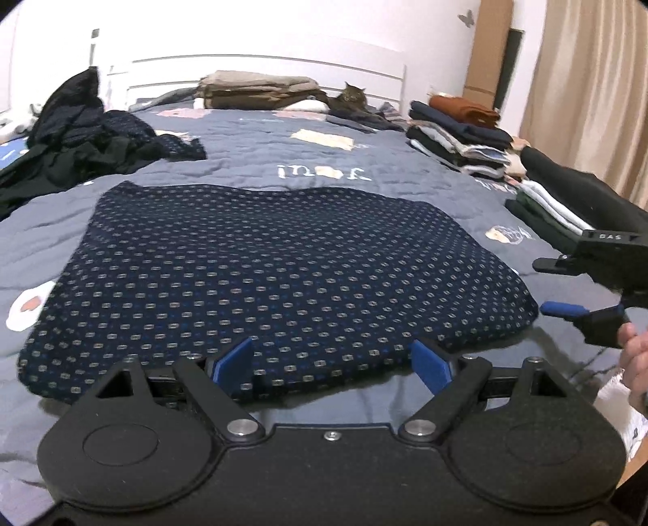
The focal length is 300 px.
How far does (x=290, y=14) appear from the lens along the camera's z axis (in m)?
1.325

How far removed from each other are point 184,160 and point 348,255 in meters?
0.459

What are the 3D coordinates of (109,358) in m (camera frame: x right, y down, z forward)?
(-0.149, 0.061, 0.155)

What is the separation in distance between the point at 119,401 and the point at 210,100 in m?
1.530

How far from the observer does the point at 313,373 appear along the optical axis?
180 mm

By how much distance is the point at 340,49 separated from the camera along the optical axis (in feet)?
4.978

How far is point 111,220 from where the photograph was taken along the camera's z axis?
0.816ft

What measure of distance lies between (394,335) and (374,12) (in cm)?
210.7

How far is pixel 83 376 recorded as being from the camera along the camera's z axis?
0.136 meters

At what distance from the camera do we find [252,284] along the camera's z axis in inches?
9.04

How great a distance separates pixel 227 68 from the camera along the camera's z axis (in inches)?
54.85

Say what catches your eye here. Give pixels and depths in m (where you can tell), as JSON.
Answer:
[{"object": "navy garment", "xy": [275, 266], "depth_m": 0.251}, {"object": "curtain", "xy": [587, 81]}, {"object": "cat", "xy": [352, 99], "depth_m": 1.538}]

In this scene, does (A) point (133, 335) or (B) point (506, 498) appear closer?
(B) point (506, 498)

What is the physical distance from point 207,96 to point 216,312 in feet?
4.735

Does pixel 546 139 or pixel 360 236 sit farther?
pixel 546 139

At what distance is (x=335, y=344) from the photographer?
199 mm

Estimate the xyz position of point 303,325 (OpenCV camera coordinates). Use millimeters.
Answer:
(-21, 42, 212)

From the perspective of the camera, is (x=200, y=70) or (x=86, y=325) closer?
(x=86, y=325)
